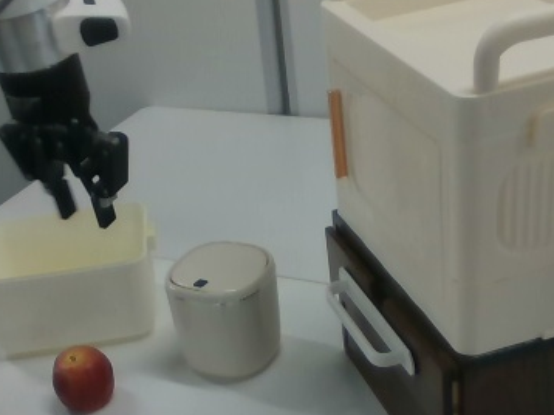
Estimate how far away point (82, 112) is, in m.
0.84
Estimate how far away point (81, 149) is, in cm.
86.4
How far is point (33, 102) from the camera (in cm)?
81.9
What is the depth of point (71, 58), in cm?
82.9
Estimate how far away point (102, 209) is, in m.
0.91
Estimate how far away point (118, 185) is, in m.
0.89
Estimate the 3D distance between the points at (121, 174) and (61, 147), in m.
0.06
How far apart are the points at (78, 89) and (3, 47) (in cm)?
7.7
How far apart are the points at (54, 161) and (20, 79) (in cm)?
10.2
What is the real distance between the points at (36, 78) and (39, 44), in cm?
3.7
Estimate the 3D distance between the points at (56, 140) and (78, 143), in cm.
2.0
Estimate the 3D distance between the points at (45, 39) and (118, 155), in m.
0.12
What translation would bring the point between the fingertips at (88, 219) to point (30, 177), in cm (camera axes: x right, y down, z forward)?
-5.4, -3.9, -2.0
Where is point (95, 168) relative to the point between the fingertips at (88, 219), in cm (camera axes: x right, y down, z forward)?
1.5, -4.2, -5.6
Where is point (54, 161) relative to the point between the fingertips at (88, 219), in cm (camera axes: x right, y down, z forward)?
-2.4, -4.9, -4.7
